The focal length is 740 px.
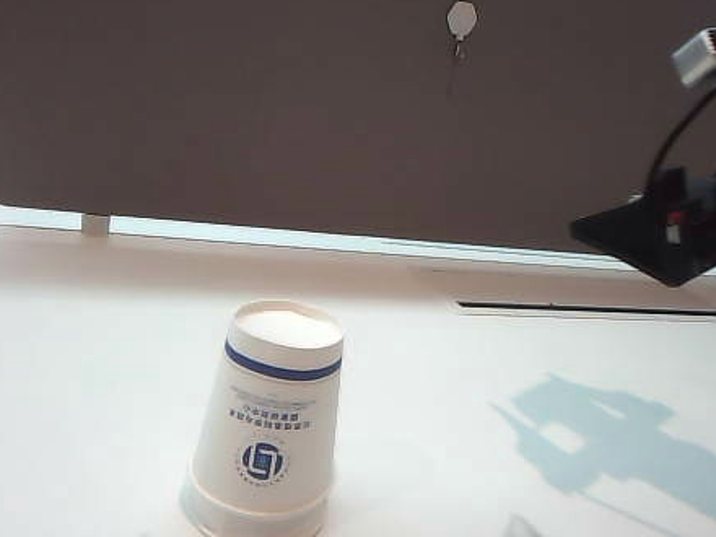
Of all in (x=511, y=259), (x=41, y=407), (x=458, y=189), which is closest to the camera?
(x=41, y=407)

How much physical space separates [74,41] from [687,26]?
62.3 cm

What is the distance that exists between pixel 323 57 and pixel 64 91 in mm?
219

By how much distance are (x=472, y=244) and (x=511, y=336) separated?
0.622ft

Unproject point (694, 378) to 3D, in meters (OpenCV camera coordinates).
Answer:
(0.308, 0.101, 0.658)

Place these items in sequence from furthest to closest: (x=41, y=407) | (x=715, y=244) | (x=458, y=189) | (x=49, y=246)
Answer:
(x=458, y=189)
(x=49, y=246)
(x=41, y=407)
(x=715, y=244)

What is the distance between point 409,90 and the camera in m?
0.726

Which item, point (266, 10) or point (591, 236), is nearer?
point (591, 236)

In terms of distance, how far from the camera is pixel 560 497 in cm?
44.0

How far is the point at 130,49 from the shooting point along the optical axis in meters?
0.627

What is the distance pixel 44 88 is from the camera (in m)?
0.616

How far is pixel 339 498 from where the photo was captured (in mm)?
399

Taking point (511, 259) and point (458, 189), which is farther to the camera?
point (511, 259)

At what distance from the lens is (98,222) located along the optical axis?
68.2 centimetres

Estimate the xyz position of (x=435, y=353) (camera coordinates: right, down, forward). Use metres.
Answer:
(0.063, 0.069, 0.593)

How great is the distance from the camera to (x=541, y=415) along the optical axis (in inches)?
20.99

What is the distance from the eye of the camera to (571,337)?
2.259ft

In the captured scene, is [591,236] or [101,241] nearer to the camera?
[591,236]

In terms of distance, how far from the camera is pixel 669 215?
392 mm

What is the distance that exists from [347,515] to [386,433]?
87 mm

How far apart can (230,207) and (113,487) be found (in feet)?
1.226

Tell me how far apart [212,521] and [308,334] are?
0.329 feet

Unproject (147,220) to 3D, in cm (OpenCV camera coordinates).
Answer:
(-20.5, -4.6, 74.3)
